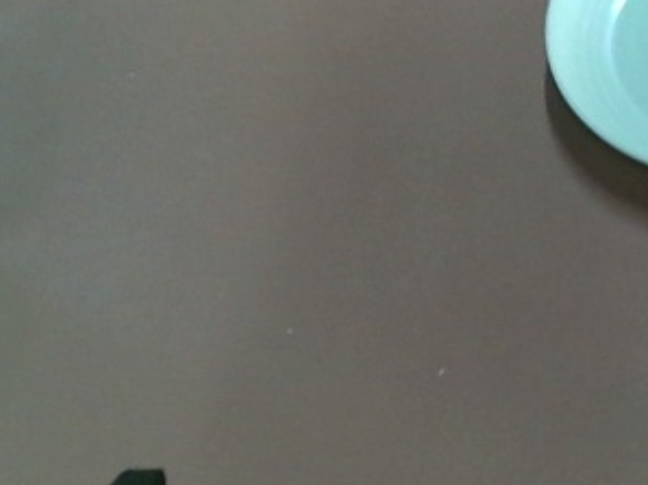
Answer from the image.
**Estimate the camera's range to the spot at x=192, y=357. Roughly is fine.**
436 mm

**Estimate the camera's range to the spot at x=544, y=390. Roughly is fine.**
343 mm

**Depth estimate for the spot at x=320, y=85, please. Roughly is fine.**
484 mm

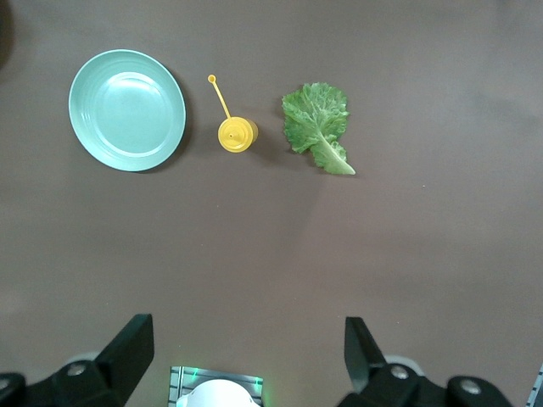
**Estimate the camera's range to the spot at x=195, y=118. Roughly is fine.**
576 mm

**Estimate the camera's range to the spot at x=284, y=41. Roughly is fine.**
547 mm

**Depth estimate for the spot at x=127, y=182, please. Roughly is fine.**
604 mm

